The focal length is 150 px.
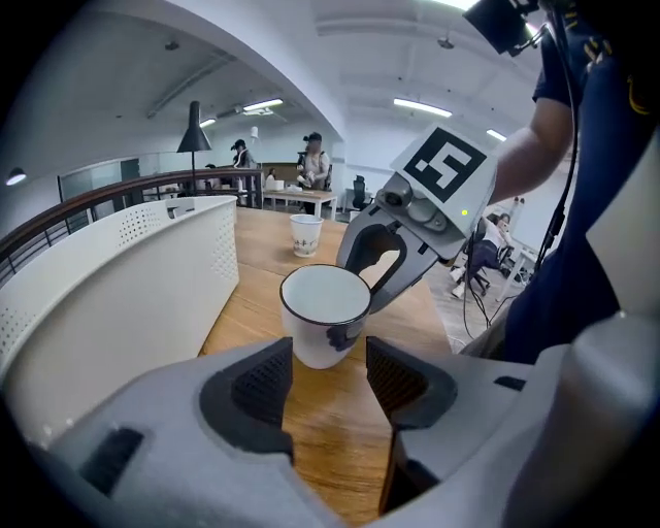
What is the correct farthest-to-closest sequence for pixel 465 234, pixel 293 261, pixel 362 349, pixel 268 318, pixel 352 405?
pixel 293 261
pixel 268 318
pixel 362 349
pixel 352 405
pixel 465 234

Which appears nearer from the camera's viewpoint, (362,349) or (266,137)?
(362,349)

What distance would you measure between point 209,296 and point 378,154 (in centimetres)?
487.4

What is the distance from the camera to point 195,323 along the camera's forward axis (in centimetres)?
13.0

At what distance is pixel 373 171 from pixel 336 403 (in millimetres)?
4843

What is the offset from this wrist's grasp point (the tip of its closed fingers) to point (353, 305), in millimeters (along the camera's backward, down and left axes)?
(-2, -21, -10)

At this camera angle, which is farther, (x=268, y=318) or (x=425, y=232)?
(x=268, y=318)

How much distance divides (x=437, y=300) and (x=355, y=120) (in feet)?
15.531

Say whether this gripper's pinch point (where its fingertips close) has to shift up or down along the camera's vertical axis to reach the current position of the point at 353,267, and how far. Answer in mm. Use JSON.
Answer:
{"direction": "up", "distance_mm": 47}

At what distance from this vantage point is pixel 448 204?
0.313 ft

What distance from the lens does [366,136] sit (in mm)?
3518

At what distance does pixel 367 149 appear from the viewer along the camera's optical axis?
3679 mm

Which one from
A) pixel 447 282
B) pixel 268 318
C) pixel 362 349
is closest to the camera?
pixel 362 349

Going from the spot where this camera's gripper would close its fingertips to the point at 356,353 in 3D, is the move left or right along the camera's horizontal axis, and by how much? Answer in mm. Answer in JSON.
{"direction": "right", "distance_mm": 26}

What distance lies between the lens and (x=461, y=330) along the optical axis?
1086 millimetres

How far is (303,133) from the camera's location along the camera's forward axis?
379.4 centimetres

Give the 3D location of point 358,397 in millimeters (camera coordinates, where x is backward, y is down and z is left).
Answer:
(-125, 137, -30)

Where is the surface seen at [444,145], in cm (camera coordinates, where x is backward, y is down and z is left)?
(-8.8, -9.1, -9.1)

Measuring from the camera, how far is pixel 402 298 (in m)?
0.269

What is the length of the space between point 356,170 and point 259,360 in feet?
15.977

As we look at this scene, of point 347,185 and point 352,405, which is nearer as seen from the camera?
point 352,405

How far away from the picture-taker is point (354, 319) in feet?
0.324

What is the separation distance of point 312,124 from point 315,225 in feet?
16.791

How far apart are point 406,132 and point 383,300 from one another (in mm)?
5060

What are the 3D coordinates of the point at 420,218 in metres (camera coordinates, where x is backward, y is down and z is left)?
(-0.124, -0.039, -0.081)

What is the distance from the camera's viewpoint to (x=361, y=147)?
3.710 meters

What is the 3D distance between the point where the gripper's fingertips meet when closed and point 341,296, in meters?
0.028
